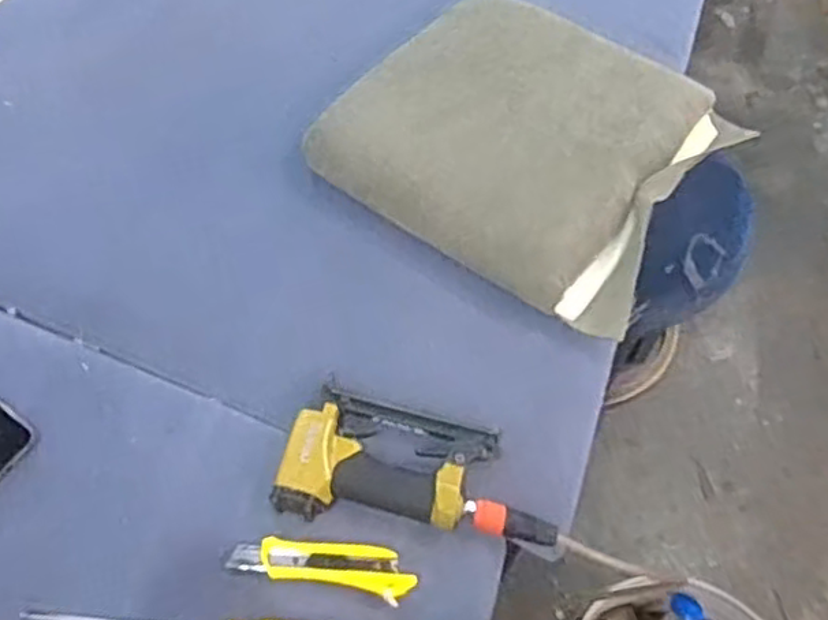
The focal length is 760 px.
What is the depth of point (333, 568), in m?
0.69
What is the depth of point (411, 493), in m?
0.70
